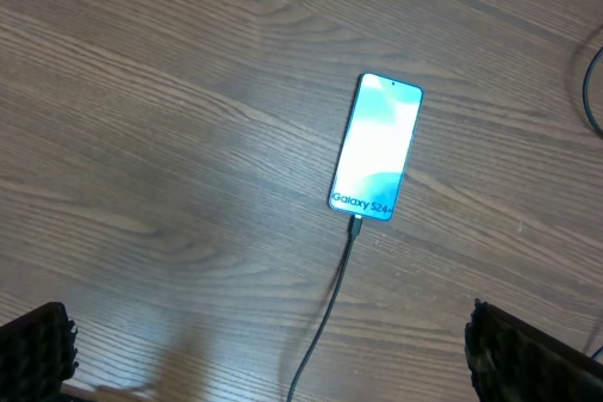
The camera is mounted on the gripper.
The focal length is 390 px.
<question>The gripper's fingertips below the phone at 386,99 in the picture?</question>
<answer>yes</answer>
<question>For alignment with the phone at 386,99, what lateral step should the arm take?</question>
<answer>0.142 m to the right</answer>
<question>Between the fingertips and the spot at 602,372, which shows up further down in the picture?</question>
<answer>the spot at 602,372</answer>
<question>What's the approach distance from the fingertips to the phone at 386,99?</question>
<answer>0.362 m</answer>
